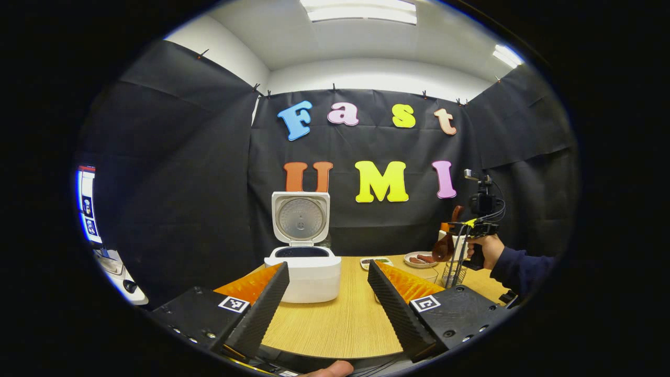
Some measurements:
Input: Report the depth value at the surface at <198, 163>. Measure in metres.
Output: 0.636 m
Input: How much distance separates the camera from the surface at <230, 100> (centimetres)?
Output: 76.6 cm
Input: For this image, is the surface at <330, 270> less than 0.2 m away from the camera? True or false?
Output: false
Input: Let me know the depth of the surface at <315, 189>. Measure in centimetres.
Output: 102.0 cm
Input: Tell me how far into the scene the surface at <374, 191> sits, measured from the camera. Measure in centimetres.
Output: 99.4 cm
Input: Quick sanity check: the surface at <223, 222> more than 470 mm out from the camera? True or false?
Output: true
